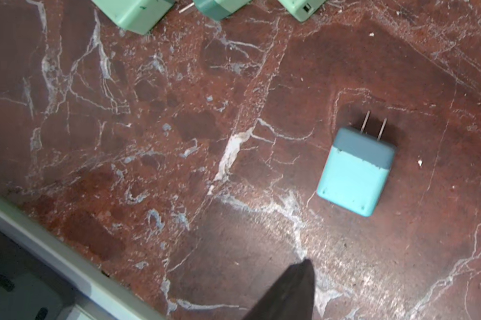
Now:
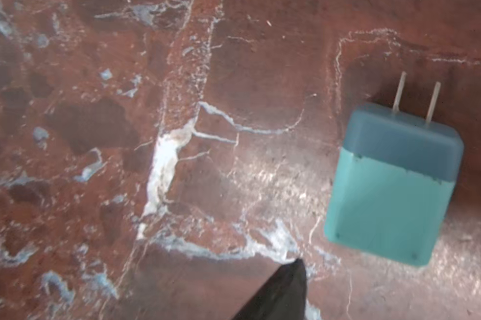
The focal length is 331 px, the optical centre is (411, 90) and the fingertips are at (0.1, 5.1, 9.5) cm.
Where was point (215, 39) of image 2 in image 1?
[272, 85]
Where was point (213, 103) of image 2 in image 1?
[264, 120]
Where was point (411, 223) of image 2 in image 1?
[363, 189]
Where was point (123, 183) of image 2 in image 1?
[206, 160]
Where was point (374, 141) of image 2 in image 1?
[349, 143]
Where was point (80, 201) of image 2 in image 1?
[179, 168]
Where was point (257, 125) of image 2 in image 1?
[287, 134]
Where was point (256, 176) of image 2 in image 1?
[282, 163]
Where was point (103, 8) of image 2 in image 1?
[215, 63]
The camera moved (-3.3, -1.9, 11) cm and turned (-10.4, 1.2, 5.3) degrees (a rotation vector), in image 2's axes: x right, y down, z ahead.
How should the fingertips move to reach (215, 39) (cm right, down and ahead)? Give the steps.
In image 1: (272, 85)
Lens distortion: small
With the camera's turn undone = (272, 85) rotated by (10.4, -1.2, -5.3) degrees = (259, 38)
Parallax in x = 259 - 215 = 44 px
Pixels from centre = 259 - 411 = -152 px
Depth = (focal length × move right - pixels from centre × move ahead) / parallax = (331 × (-3.3) - (-152) × 11) / 44 = (-1092.3 - (-1672)) / 44 = 579.7 / 44 = 13.2 cm
Right of the camera = (x - centre x) × depth / focal length = (215 - 411) × 13.2 / 331 = -7.8 cm
Down from the camera = (y - centre y) × depth / focal length = (39 - 90) × 13.2 / 331 = -2.0 cm
Offset = (right, down, depth) - fingertips = (-7.8, -2.0, 13.2) - (0.1, 5.1, 9.5) = (-7.9, -7.1, 3.7) cm
Would closing now pinch that exact spot? no
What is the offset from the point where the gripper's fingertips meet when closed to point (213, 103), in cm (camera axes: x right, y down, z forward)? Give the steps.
In image 1: (264, 120)
Lens distortion: small
With the camera's turn undone = (264, 120) rotated by (10.4, -1.2, -5.3) degrees = (257, 74)
Parallax in x = 257 - 213 = 44 px
Pixels from centre = 257 - 411 = -154 px
Depth = (focal length × move right - pixels from centre × move ahead) / parallax = (331 × (-3.3) - (-154) × 11) / 44 = (-1092.3 - (-1694)) / 44 = 601.7 / 44 = 13.7 cm
Right of the camera = (x - centre x) × depth / focal length = (213 - 411) × 13.7 / 331 = -8.2 cm
Down from the camera = (y - centre y) × depth / focal length = (103 - 90) × 13.7 / 331 = 0.5 cm
Offset = (right, down, depth) - fingertips = (-8.2, 0.5, 13.7) - (0.1, 5.1, 9.5) = (-8.3, -4.6, 4.2) cm
Would closing now pinch that exact spot? no
